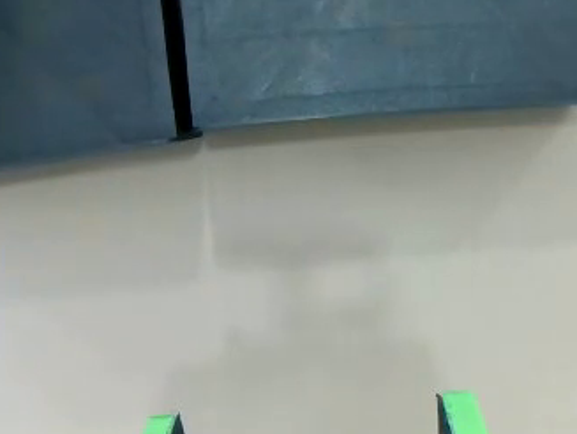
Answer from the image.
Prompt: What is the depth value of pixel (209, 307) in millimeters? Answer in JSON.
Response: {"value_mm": 348}

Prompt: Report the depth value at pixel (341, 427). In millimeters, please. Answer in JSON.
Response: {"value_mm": 337}

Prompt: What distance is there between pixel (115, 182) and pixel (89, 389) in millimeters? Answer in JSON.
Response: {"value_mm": 119}

